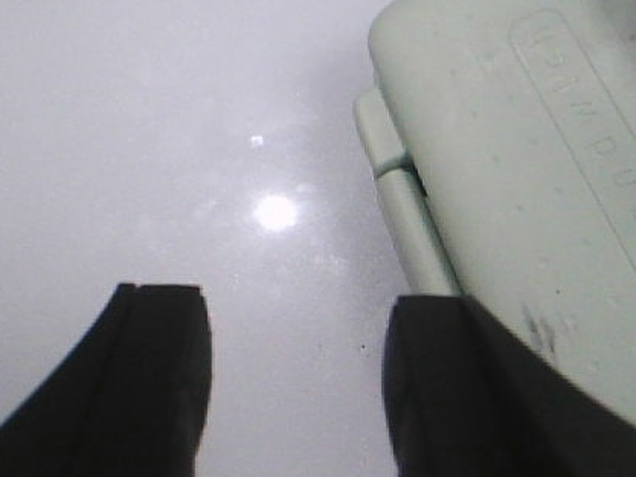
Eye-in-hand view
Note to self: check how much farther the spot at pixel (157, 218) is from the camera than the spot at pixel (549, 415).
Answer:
41.6 centimeters
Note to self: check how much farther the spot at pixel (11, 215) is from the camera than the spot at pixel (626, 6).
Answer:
16.7 centimeters
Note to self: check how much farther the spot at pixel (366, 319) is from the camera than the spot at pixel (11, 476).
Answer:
37.4 centimeters
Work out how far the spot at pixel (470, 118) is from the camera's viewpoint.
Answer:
36.7 centimeters
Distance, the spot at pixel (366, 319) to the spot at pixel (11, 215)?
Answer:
25.9 centimeters
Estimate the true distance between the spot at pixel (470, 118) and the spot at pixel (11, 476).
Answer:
32.1 centimeters
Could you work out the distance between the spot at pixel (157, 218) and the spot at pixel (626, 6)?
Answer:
30.8 centimeters
